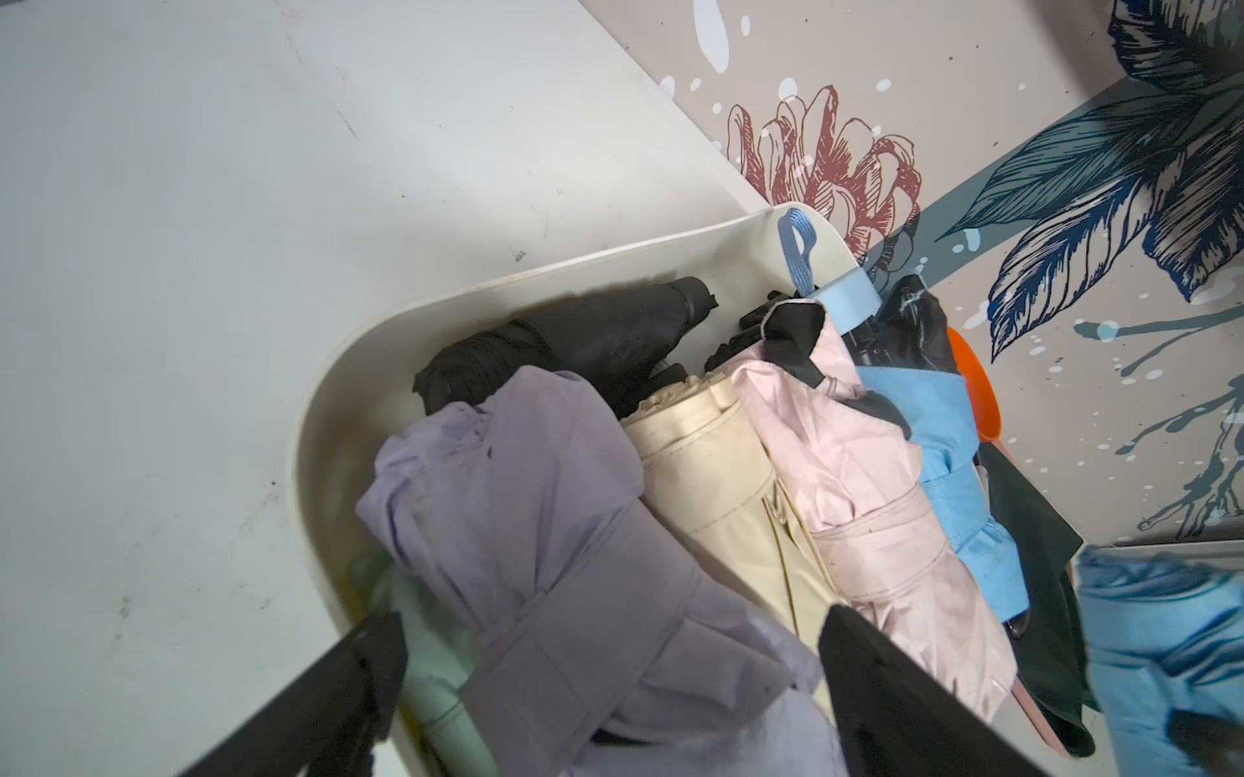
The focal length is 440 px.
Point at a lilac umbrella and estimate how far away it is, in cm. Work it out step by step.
Pixel: (538, 539)
Edges: (460, 692), (696, 563)
Size in pixels = √((696 - 460)² + (692 - 563)²) = 269 px
True size ≈ 6.9 cm
Depth = focal length · true size / size in pixels = 440 · 6.9 / 269 = 11.3 cm
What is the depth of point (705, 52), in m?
0.431
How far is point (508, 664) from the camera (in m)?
0.107
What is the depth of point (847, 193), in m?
0.480
